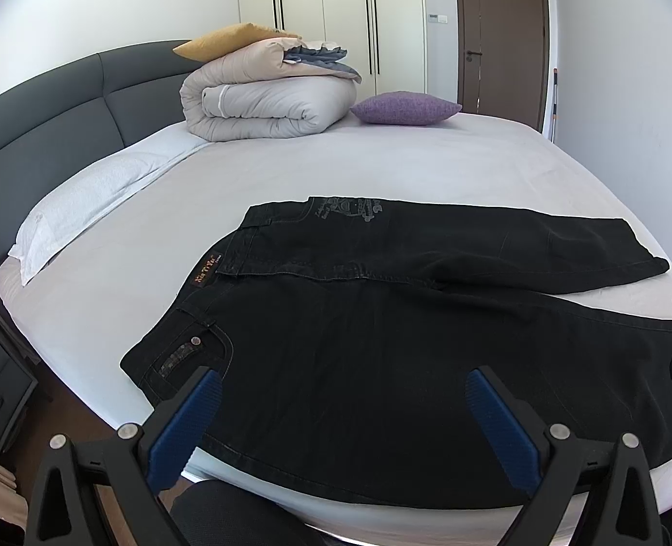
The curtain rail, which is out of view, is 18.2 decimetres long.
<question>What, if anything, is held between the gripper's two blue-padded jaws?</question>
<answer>The jaws are open and do not appear to be gripping anything.</answer>
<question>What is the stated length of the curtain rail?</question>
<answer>18.2 decimetres.</answer>
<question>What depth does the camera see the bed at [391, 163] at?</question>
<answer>approximately 674 millimetres</answer>
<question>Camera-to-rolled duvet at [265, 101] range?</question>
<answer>approximately 912 millimetres</answer>
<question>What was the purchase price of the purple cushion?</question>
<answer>The photo cannot show that.</answer>
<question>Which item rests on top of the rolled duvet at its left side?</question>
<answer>A yellow cushion.</answer>
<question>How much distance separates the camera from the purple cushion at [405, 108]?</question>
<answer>approximately 960 millimetres</answer>
